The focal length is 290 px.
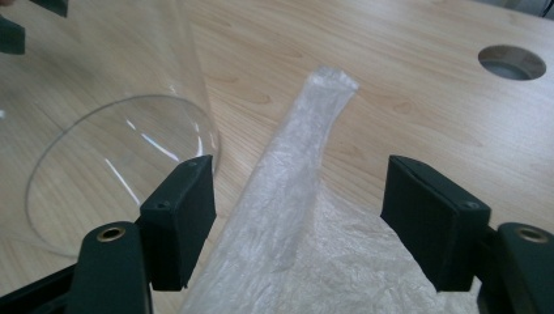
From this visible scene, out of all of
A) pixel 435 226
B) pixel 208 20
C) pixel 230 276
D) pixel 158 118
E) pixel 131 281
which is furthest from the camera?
pixel 208 20

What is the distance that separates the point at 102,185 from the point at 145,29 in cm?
20.4

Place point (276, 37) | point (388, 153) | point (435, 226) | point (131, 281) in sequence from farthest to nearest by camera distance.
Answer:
point (276, 37), point (388, 153), point (435, 226), point (131, 281)

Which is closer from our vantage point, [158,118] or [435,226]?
[435,226]

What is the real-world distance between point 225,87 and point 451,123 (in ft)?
0.599

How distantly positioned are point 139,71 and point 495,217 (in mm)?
307

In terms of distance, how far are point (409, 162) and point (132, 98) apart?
0.786 ft

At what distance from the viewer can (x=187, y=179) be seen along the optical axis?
80 mm

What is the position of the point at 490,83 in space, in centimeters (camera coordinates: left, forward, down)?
(-17.4, 22.9, -6.0)

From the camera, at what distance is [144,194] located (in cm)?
19.2

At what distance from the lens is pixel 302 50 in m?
0.273

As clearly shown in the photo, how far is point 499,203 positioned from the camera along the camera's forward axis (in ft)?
0.558

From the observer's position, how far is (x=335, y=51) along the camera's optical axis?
0.878 ft

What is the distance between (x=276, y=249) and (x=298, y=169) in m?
0.055

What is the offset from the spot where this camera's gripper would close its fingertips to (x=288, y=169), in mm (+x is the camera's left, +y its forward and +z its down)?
(1, 81, 2)

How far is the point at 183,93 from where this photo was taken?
0.817ft

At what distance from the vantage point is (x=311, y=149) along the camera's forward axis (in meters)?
0.195

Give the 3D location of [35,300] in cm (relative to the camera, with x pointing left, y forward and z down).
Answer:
(4.8, 5.7, 2.9)

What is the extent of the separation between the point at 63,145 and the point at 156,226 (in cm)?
21.2

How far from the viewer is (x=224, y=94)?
0.244 m

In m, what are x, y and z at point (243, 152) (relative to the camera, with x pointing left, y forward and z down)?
(0.024, 0.206, -0.003)

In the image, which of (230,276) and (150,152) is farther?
(150,152)

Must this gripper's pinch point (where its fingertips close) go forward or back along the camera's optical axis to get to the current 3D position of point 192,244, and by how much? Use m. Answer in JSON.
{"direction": "back", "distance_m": 0.036}

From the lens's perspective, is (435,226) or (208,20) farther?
(208,20)

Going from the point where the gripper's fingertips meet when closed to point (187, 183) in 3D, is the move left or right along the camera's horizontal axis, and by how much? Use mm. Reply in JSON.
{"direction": "left", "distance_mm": 33}

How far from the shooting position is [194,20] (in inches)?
12.66

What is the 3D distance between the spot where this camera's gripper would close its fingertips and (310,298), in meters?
0.076
